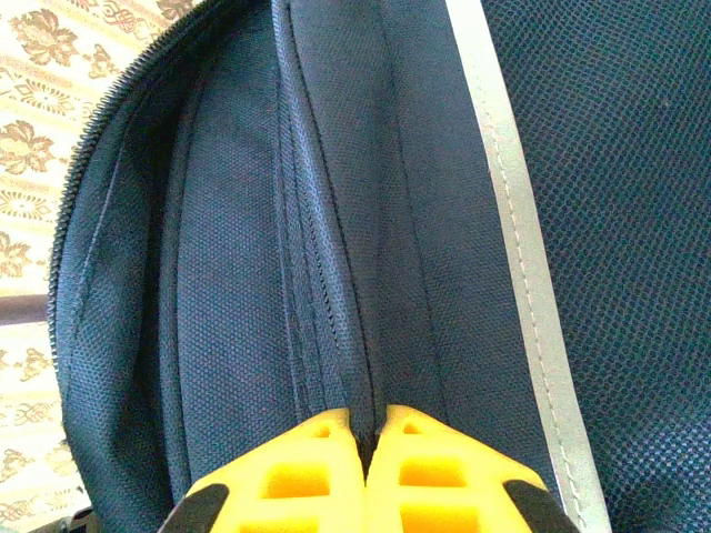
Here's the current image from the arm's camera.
the navy backpack at (223,279) depth (from camera) ... 12.2 cm
viewer distance to the spot at (154,139) ... 13.2 cm
the spot at (672,120) distance from lens ... 12.2 cm
depth order the spot at (124,32) vs the spot at (530,344) - farther ... the spot at (124,32)
the spot at (417,461) observed depth ... 7.1 cm
